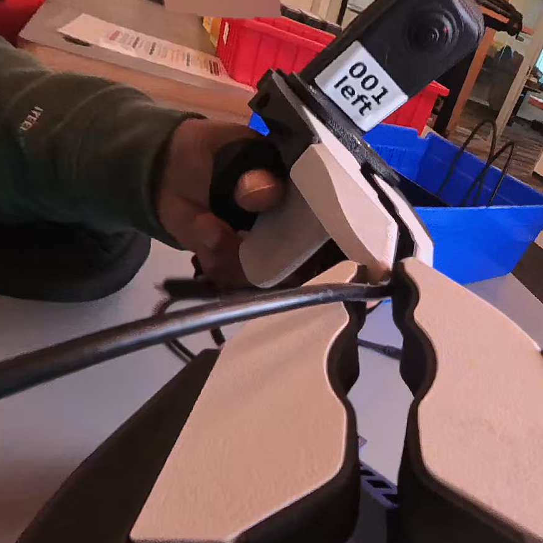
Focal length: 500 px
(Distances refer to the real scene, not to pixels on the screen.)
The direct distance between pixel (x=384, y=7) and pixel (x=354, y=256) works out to 14.4 cm.
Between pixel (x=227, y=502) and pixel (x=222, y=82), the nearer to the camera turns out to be pixel (x=227, y=502).
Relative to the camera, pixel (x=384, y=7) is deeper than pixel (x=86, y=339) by 15.1 cm.
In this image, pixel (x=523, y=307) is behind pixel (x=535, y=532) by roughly 45.7 cm.
